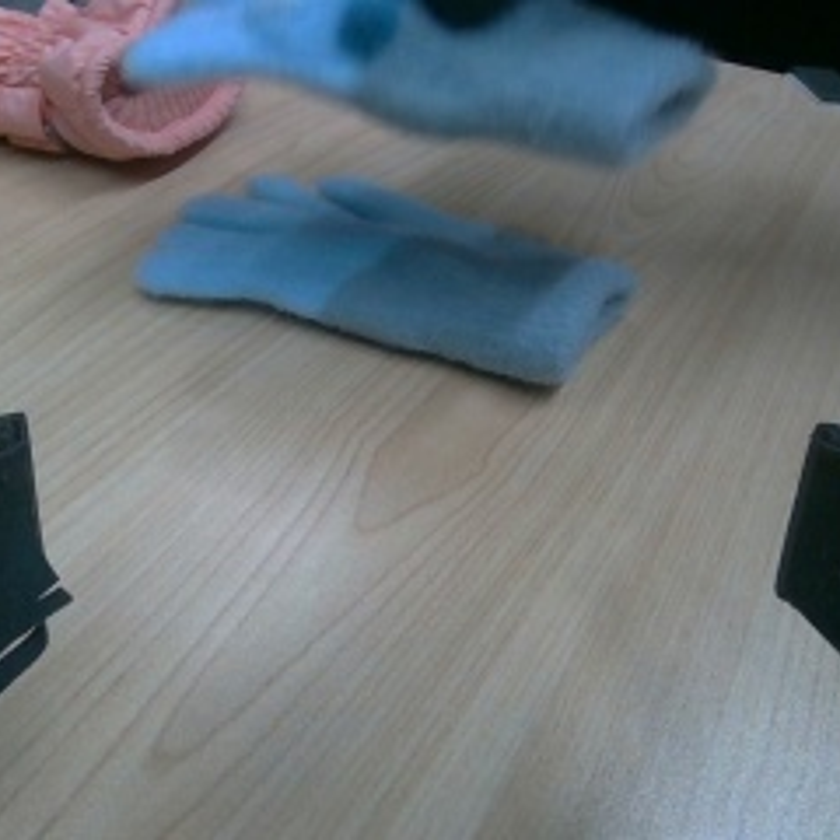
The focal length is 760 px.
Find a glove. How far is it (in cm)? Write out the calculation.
Pixel: (341, 253)
Opposite edges: (182, 220), (615, 321)
Size in the image = √((615 − 182)² + (321 − 220)²) = 445 px
True size ≈ 13.3 cm
Distance from the camera = focal length × true size / size in the image = 760 × 13.3 / 445 = 22.7 cm
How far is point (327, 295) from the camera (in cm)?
20.3
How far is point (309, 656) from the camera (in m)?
0.137
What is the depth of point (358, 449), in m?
0.176
